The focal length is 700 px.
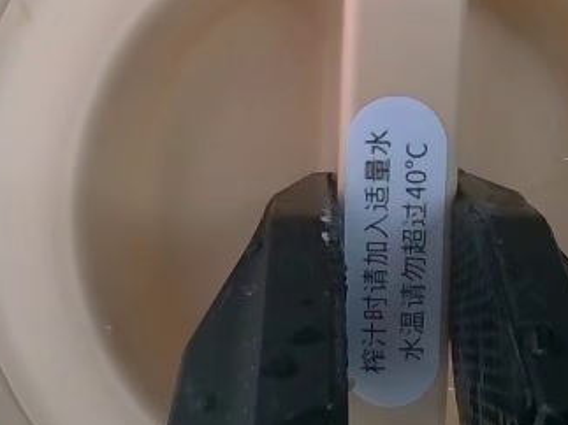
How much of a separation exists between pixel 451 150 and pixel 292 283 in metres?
0.030

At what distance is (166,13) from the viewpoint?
0.305 feet

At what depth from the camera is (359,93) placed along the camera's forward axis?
88mm

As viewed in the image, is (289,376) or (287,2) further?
(287,2)

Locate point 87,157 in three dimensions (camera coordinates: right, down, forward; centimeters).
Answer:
(-2.6, -0.8, 9.4)

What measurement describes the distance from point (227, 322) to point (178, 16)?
0.046 metres

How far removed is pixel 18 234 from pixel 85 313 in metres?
0.014

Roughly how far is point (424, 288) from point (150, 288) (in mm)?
41

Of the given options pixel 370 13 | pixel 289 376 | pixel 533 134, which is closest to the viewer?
pixel 289 376

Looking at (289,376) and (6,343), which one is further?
(6,343)

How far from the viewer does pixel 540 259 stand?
7.6 centimetres

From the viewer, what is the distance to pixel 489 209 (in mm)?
84

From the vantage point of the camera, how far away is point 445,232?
0.295 ft

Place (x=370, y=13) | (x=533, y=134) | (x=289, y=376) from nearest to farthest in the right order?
(x=289, y=376)
(x=370, y=13)
(x=533, y=134)

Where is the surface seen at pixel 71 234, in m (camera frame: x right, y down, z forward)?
(-0.028, 0.003, 0.095)

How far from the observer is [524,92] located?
0.354ft

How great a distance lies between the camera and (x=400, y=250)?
3.53 inches

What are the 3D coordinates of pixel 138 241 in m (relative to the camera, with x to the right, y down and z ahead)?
(-0.022, 0.004, 0.105)

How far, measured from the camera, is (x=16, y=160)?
94 millimetres

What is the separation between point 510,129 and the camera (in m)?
0.110
